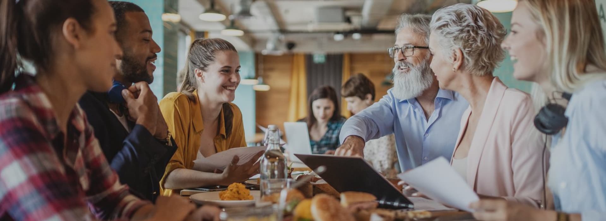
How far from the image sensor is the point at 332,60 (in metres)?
13.8

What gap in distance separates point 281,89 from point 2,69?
13.2 meters

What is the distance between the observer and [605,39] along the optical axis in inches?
134

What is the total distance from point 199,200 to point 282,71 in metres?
12.7

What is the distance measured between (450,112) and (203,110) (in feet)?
4.35

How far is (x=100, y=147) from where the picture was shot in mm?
1475

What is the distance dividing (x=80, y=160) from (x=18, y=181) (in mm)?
319

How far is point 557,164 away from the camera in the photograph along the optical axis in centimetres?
129

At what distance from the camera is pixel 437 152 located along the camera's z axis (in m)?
2.45

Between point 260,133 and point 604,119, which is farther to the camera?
point 260,133

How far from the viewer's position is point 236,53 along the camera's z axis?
2.85 m

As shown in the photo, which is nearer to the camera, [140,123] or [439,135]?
[140,123]

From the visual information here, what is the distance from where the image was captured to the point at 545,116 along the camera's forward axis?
1323mm

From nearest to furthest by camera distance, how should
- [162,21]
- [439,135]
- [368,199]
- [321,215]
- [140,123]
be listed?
[321,215]
[368,199]
[140,123]
[439,135]
[162,21]

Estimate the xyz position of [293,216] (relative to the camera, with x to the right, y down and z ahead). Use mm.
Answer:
(-22, 251, 1139)

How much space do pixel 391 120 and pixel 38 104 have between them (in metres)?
1.95

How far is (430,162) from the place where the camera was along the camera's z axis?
1.20 meters

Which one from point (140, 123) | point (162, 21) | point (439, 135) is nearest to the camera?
point (140, 123)

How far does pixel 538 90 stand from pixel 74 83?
4.46 ft

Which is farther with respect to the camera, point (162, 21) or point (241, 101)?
point (241, 101)

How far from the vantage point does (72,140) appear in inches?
49.7

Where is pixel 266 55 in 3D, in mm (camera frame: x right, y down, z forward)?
(-1089, -1640, 14258)

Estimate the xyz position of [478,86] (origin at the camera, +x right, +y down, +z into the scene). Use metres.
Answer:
(0.72, -0.10, 1.97)
